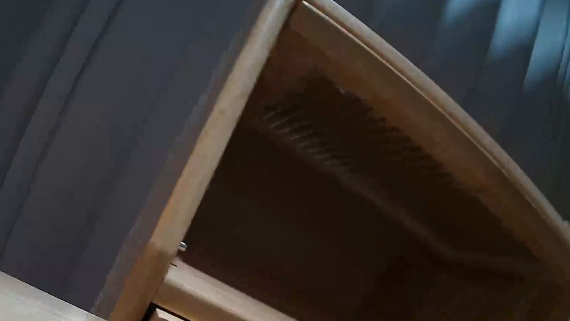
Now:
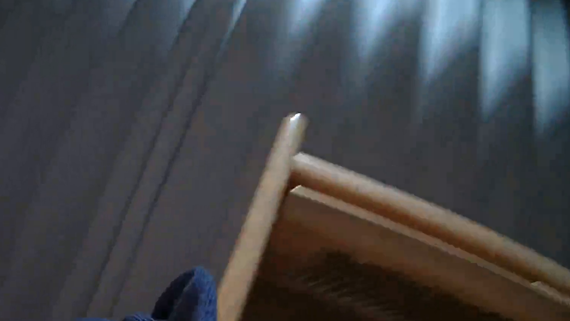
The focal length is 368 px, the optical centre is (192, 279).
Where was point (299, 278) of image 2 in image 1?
[269, 112]
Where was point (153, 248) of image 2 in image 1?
[93, 86]
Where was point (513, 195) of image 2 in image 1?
hidden
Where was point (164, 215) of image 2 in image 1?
[108, 50]
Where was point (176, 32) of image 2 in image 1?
out of view
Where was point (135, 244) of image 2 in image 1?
[73, 78]
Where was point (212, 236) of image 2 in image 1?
[158, 83]
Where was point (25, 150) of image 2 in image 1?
out of view
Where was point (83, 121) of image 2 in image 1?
out of view
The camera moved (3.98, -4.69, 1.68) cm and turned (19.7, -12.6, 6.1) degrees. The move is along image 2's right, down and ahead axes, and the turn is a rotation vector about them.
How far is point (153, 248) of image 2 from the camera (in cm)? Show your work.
Same point in image 1: (93, 86)
Lens distortion: too large to triangulate
Depth ≈ 102.5 cm
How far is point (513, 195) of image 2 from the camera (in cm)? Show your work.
Same point in image 1: hidden, so can't triangulate
Depth ≈ 107.4 cm
